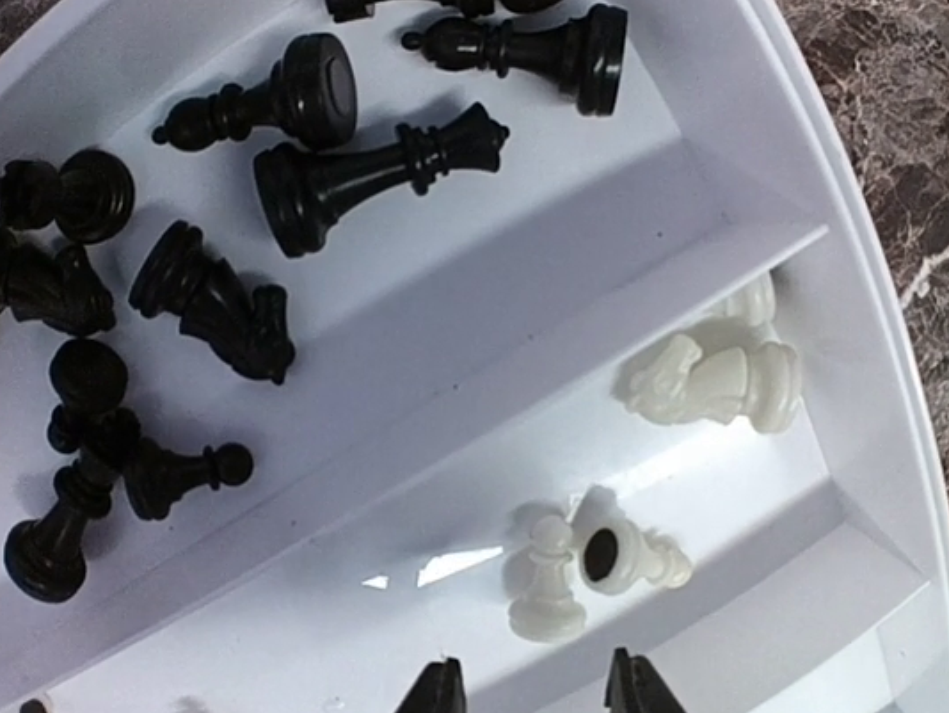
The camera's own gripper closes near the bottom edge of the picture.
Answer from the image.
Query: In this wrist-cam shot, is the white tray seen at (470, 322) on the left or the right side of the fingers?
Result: Left
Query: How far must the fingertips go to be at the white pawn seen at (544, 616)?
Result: 2.8 cm
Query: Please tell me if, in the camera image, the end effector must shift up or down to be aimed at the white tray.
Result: Up
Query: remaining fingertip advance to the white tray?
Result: 4.0 cm
